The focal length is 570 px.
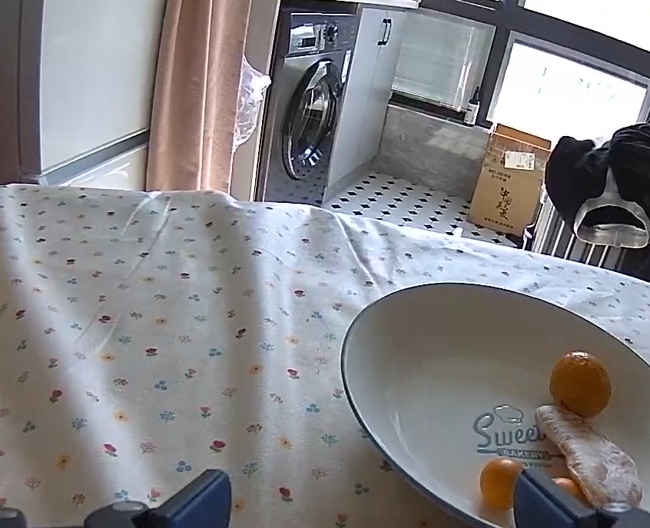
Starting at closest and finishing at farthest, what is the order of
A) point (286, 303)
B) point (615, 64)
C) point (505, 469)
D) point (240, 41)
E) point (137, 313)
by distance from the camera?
point (505, 469) < point (137, 313) < point (286, 303) < point (240, 41) < point (615, 64)

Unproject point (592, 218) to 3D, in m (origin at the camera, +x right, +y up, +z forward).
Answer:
(0.592, 0.115, 1.178)

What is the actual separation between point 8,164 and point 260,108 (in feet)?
2.798

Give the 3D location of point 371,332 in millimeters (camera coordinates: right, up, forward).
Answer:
(26, -38, 316)

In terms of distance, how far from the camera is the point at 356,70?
7.349ft

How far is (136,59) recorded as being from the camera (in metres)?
1.072

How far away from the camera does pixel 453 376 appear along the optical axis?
33.2 centimetres

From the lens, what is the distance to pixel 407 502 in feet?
0.830

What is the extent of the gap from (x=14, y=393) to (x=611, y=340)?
1.203ft

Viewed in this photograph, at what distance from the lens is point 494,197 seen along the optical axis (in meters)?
2.496

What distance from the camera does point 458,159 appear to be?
2.843 meters

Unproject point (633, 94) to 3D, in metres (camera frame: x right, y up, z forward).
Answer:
(1.498, 0.893, 2.468)

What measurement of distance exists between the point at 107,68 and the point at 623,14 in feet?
7.864

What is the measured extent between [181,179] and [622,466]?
1171 mm

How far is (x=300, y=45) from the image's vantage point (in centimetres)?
168.5

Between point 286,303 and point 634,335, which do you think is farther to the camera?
point 634,335

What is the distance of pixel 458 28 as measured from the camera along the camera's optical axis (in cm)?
268.6

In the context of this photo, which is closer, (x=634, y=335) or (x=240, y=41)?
(x=634, y=335)

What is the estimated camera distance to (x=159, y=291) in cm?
37.9

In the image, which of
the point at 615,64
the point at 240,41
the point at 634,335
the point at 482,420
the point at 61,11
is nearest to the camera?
the point at 482,420

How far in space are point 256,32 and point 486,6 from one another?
1532 mm

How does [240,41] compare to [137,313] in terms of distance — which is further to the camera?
[240,41]

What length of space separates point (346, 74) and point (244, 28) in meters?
0.974
